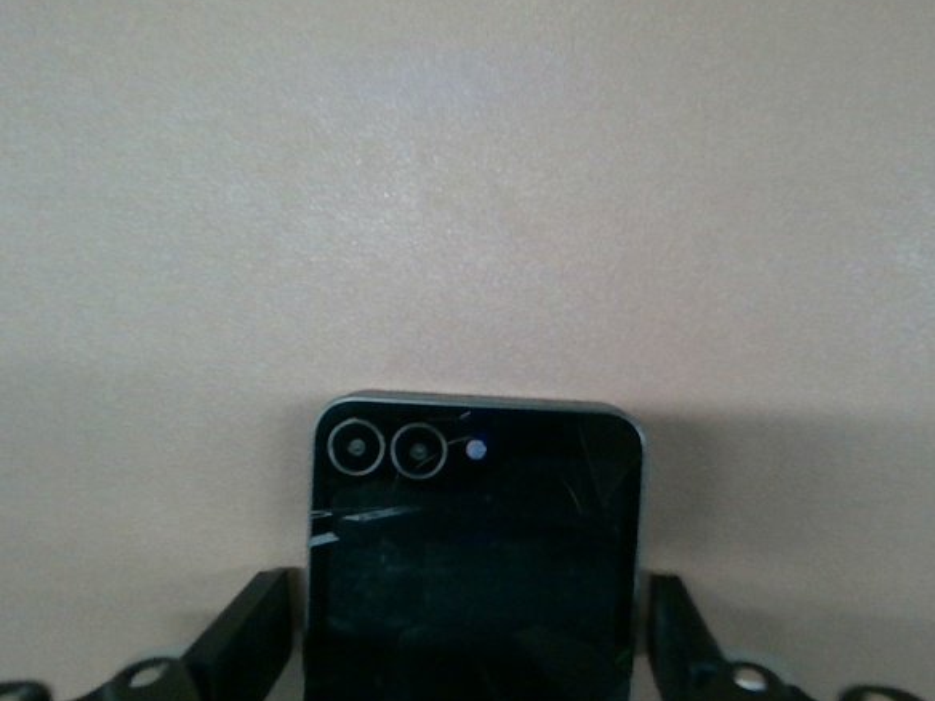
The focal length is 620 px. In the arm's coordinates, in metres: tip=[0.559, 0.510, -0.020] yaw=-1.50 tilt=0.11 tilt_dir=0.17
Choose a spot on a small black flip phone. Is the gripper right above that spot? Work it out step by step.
Small black flip phone: pixel (473, 572)
Going straight down, the gripper lands at: (475, 591)
Offset right in the picture ≈ 0.001 m
Offset up in the picture ≈ 0.016 m
Picture right, in the arm's axes = (cos(yaw), sin(yaw)) = (cos(-1.50), sin(-1.50)) = (0.071, -0.997)
Picture up, in the arm's axes = (-sin(yaw), cos(yaw)) = (0.997, 0.071)
Move = offset right × picture right + offset up × picture up = 0.001 × (0.071, -0.997) + 0.016 × (0.997, 0.071) = (0.016, 0.000) m
Target = tip + move = (0.559, 0.510) + (0.016, 0.000) = (0.575, 0.510) m
Distance to move = √(0.016² + 0.000²) = 0.016 m
Lined up (within 0.02 m)? 0.016 < 0.02, so yes
